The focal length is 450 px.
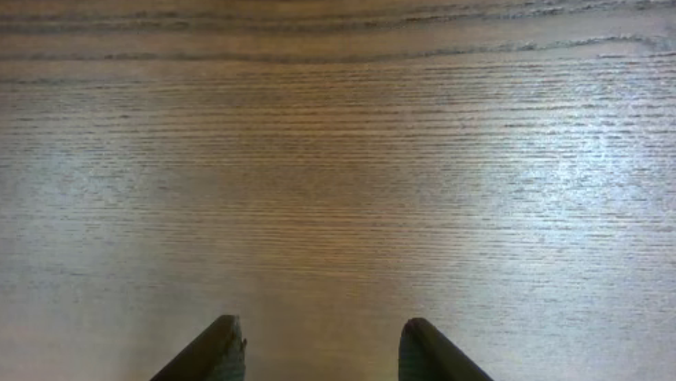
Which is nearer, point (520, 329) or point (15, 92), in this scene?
point (15, 92)

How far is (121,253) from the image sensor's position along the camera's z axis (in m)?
0.21

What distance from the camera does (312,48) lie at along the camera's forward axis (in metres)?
0.14

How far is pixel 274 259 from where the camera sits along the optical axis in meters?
0.21

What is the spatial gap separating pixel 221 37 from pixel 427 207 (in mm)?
99

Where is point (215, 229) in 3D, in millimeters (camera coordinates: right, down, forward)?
(-55, 17, 197)

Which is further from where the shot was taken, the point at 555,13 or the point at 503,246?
the point at 503,246

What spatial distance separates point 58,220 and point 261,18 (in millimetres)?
144

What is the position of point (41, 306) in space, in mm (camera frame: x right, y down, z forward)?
(-172, 67, 252)

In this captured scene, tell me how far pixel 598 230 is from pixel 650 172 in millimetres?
30

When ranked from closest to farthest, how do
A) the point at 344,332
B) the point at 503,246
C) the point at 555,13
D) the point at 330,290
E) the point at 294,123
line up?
the point at 555,13 < the point at 294,123 < the point at 503,246 < the point at 330,290 < the point at 344,332

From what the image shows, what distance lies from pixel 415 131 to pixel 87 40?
0.12 m

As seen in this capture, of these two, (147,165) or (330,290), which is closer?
(147,165)

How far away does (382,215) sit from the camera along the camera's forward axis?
18.3cm

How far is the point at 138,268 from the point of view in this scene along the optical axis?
22.1cm

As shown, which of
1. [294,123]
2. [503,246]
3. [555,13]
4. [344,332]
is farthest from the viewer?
[344,332]

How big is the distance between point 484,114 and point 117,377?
0.959 ft

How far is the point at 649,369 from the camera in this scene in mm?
235

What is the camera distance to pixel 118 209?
195 mm

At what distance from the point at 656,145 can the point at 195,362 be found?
159mm

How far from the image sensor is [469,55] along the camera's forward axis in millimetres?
138

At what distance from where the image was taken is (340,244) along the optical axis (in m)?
0.20

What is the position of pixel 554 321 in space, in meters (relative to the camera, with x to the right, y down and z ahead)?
(0.103, 0.062, 0.217)
